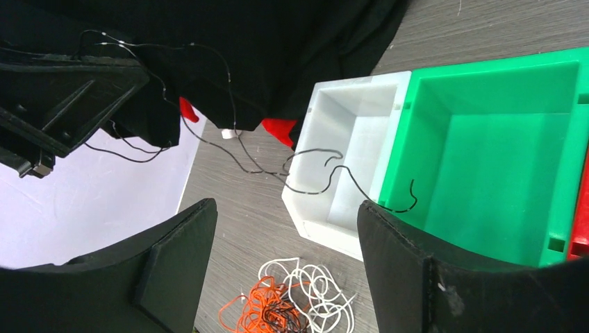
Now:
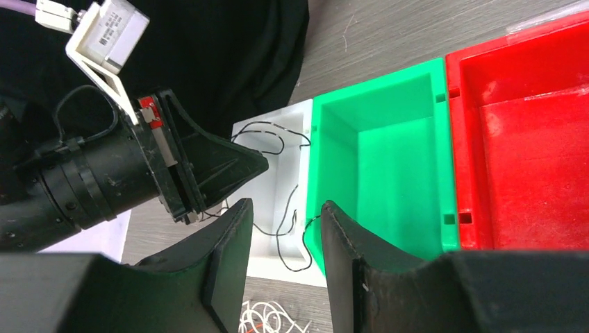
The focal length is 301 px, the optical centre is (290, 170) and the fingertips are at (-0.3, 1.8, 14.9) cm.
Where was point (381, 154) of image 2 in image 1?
[476, 146]
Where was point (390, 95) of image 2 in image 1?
[510, 81]
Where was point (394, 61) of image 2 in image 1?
[520, 36]
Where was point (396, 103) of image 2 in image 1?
[515, 92]
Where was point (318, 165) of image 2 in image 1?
[403, 147]
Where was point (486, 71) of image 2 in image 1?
out of view
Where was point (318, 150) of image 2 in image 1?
[406, 130]
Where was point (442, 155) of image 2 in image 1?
[568, 169]
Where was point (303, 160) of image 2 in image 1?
[388, 140]
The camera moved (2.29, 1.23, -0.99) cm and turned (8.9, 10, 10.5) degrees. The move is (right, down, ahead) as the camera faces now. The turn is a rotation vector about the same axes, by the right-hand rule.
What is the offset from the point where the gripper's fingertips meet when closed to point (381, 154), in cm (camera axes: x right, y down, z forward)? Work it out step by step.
Same point in image 1: (476, 146)
Lens distortion: small
Corrected for the turn = (476, 146) rotated by (-8.9, -10, -10.5) degrees = (406, 167)
Parallax in x = 406 - 381 = 25 px
Pixels from centre = 406 - 290 = 116 px
Depth = (focal length × move right - pixels from centre × move ahead) / parallax = (301 × 2.29 - 116 × (-0.99)) / 25 = (689.29 - (-114.84)) / 25 = 804.13 / 25 = 32.2 cm
Right of the camera = (x - centre x) × depth / focal length = (381 - 290) × 32.2 / 301 = 9.7 cm
Down from the camera = (y - centre y) × depth / focal length = (154 - 170) × 32.2 / 301 = -1.7 cm
From the fingertips = (right, down, depth) - fingertips = (9.7, -1.7, 32.2) - (-0.3, 1.8, 14.9) = (10.0, -3.5, 17.3) cm
Between the fingers? no
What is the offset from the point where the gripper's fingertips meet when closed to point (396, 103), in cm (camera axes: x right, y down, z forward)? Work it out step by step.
Same point in image 1: (515, 92)
Lens distortion: small
Corrected for the turn = (515, 92) rotated by (-8.9, -10, -10.5) degrees = (425, 116)
Parallax in x = 425 - 396 = 29 px
Pixels from centre = 425 - 290 = 135 px
Depth = (focal length × move right - pixels from centre × move ahead) / parallax = (301 × 2.29 - 135 × (-0.99)) / 29 = (689.29 - (-133.65)) / 29 = 822.94 / 29 = 28.4 cm
Right of the camera = (x - centre x) × depth / focal length = (396 - 290) × 28.4 / 301 = 10.0 cm
Down from the camera = (y - centre y) × depth / focal length = (103 - 170) × 28.4 / 301 = -6.3 cm
From the fingertips = (right, down, depth) - fingertips = (10.0, -6.3, 28.4) - (-0.3, 1.8, 14.9) = (10.3, -8.1, 13.5) cm
Between the fingers? no
